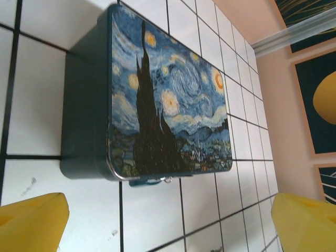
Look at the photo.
Determine the left-right offset of the painted box near (168, 105) from the fingertips. [cm]
=> 0.1 centimetres to the left
Along the approach vector, what's the offset from the TCP to the painted box near (168, 105)? [cm]
=> 9.5 centimetres
From what the wrist cam shows, up or down to be dead-on the painted box near (168, 105)?
=> up
